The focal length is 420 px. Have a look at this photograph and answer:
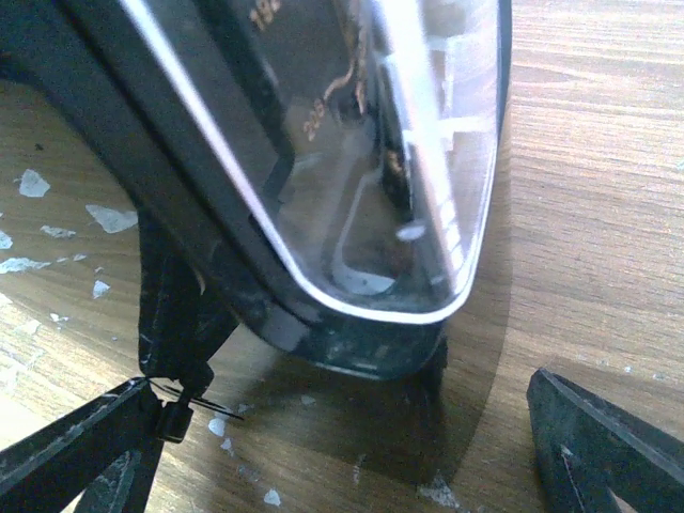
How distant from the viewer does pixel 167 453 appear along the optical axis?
0.107 meters

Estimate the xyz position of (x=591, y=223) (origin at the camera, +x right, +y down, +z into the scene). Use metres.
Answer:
(0.071, -0.010, 0.120)

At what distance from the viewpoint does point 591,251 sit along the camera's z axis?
11.5cm

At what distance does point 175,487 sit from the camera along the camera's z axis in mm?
103

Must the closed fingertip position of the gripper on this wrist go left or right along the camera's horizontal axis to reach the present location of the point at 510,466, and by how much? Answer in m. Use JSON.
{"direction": "right", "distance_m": 0.037}

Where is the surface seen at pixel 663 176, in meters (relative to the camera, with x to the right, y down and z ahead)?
(0.095, -0.024, 0.123)

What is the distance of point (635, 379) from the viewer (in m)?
0.097

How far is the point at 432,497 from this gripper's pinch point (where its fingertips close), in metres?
0.028

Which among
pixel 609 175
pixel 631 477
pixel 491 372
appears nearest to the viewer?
pixel 631 477

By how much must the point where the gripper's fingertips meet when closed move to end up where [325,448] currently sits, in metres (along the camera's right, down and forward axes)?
(-0.005, 0.013, 0.006)

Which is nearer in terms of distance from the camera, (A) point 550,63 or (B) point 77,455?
(B) point 77,455

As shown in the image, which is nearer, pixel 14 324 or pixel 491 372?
pixel 491 372

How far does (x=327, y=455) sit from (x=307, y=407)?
1.3 cm

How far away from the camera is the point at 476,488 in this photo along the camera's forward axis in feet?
0.302

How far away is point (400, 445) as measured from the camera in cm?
9.9

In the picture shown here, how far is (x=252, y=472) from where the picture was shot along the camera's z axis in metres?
0.102

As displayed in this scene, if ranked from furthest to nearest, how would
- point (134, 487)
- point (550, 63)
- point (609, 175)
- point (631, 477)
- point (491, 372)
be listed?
1. point (550, 63)
2. point (609, 175)
3. point (491, 372)
4. point (134, 487)
5. point (631, 477)

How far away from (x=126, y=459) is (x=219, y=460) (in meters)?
0.027

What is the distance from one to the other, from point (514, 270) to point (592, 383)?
34 mm

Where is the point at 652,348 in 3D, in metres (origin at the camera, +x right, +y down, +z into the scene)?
(0.075, 0.022, 0.100)

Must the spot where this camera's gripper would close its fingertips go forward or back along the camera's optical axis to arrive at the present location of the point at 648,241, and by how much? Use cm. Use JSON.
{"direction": "forward", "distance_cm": 1.8}

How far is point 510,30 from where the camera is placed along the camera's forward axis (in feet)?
0.556

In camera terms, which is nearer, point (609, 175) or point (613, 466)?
point (613, 466)

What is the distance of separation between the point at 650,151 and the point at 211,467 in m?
0.156

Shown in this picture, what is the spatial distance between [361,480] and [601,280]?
0.080 meters

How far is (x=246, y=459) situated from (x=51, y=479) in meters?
0.049

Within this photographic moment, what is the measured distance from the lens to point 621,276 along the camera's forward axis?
0.362 ft
